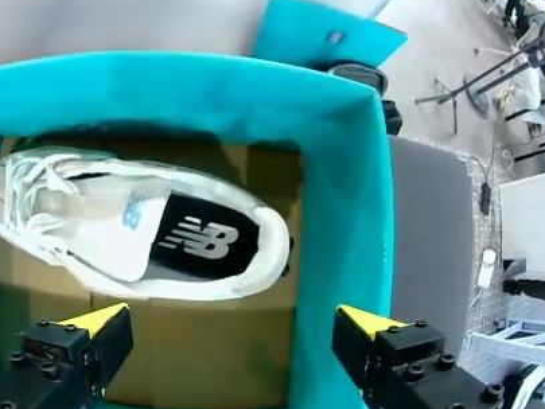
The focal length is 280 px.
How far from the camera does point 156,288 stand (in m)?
0.163

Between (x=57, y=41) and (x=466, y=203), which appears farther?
(x=57, y=41)

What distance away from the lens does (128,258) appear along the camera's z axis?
0.481 feet

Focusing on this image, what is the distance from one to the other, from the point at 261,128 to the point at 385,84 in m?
0.834

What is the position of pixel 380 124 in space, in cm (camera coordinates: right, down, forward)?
(7.3, -5.2, 17.4)

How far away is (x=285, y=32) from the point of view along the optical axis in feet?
2.302

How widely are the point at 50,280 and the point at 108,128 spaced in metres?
0.165

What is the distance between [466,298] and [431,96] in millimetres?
1549

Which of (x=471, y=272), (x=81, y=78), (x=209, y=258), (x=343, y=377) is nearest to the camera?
(x=81, y=78)

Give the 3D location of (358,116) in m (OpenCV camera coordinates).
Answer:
(0.065, -0.064, 0.196)

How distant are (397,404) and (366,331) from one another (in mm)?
31

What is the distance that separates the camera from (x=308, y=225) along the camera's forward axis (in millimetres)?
275

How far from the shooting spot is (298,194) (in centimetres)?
29.3

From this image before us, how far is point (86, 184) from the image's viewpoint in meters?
0.159

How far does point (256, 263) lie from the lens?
6.37 inches

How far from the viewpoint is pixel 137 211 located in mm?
153

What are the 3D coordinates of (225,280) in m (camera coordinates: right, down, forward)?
(-0.029, 0.047, 0.170)

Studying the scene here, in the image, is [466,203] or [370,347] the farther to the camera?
[466,203]

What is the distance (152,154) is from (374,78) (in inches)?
33.86

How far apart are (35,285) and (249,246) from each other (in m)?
0.226

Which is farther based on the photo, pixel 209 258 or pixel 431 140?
pixel 431 140

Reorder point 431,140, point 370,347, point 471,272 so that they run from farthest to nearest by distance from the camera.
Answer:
point 431,140
point 471,272
point 370,347

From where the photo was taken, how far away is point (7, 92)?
13.4 centimetres
